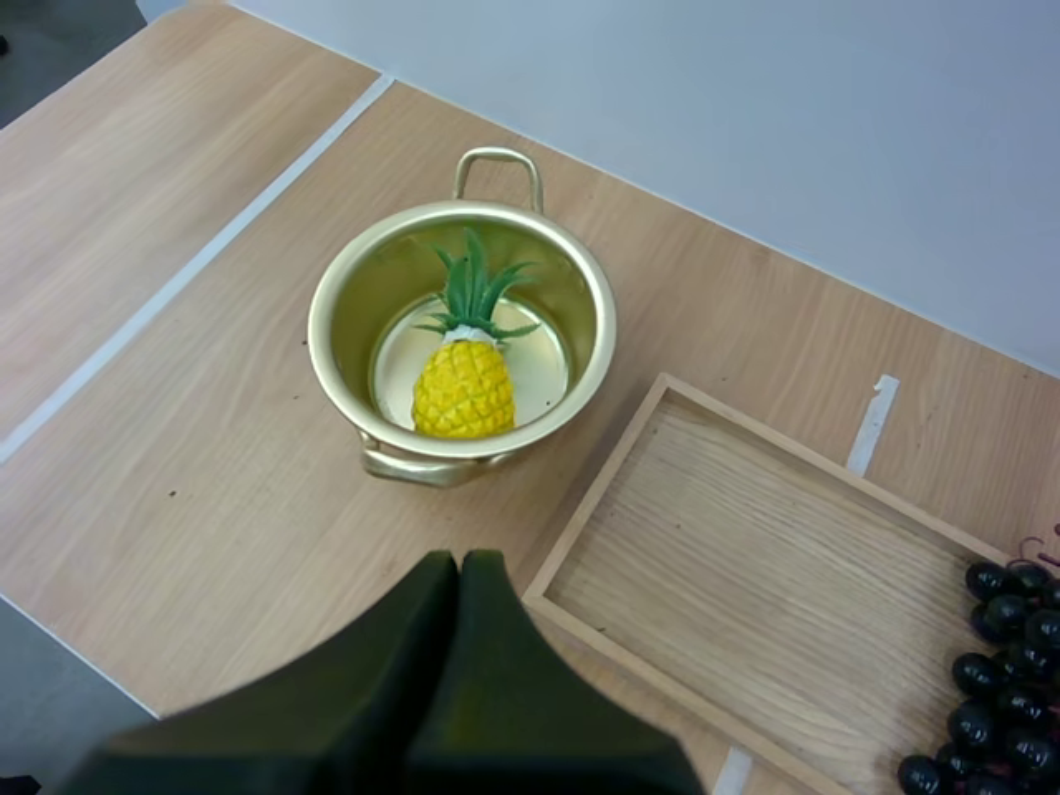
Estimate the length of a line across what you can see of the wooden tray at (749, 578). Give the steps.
Physical span ≈ 15.7 cm
Opposite edges: (704, 719), (846, 470)
Span in pixels = √((846 − 704)² + (719 − 470)²) = 287 px
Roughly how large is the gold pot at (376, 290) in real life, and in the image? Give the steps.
Physical span ≈ 16.4 cm
Opposite edges: (334, 404), (583, 246)
Span in pixels = √((583 − 334)² + (404 − 246)²) = 295 px
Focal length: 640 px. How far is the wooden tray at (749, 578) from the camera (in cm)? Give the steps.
Depth = focal length × physical span / span in pixels = 640 × 15.7 / 287 = 35.0 cm
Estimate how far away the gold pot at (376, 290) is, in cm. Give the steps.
Depth = focal length × physical span / span in pixels = 640 × 16.4 / 295 = 35.6 cm
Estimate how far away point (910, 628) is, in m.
0.340
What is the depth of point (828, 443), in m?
0.396
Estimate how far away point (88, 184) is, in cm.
47.3
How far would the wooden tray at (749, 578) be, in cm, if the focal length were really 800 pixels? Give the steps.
Depth = focal length × physical span / span in pixels = 800 × 15.7 / 287 = 43.8 cm
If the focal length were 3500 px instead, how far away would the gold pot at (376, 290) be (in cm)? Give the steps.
Depth = focal length × physical span / span in pixels = 3500 × 16.4 / 295 = 194.6 cm
